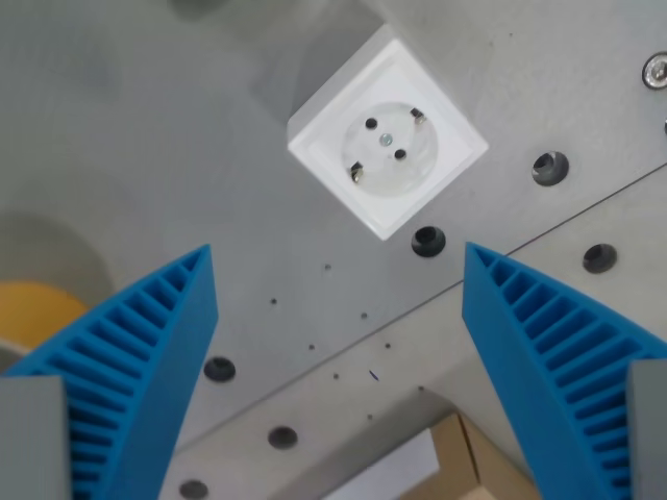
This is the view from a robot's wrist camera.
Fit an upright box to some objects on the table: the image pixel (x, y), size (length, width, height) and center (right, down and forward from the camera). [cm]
- white power socket: [380, 133], [6.2, 6.1, 5.2], [2.1, -5.4, 28.2] cm

